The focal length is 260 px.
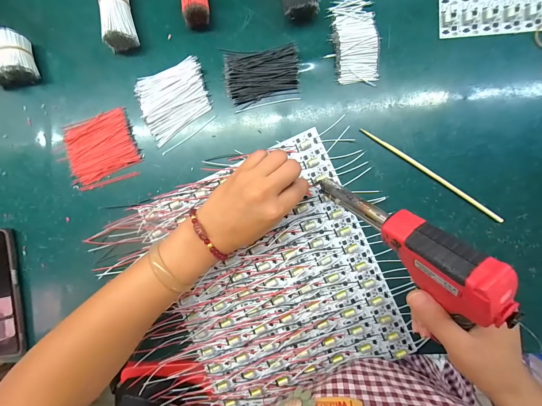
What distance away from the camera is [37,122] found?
1.097 feet

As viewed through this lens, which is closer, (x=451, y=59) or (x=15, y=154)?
(x=451, y=59)

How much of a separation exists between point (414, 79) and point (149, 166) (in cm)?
34.1

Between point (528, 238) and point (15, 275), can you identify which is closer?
point (528, 238)

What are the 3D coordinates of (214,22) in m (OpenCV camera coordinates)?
(-0.069, -0.224, 0.318)

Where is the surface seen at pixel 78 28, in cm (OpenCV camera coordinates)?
(-25.0, -22.7, 33.4)

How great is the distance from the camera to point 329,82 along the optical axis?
31.0cm

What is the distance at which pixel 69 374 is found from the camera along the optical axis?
0.221 m

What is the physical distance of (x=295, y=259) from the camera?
313 millimetres

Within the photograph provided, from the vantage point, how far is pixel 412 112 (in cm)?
30.3

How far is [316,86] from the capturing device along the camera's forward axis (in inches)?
12.27

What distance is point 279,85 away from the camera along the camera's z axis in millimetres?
312

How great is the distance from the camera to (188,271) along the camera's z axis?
254 mm

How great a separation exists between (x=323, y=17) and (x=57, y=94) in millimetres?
353

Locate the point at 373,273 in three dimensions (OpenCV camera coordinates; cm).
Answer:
(12.3, 8.4, 30.7)

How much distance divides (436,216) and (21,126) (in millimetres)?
535

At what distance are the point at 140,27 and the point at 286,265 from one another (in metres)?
0.352

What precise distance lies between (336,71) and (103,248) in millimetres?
365

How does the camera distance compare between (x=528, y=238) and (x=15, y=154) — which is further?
(x=15, y=154)

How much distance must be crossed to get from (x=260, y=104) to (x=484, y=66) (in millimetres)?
264

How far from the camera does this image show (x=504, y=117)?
292 millimetres
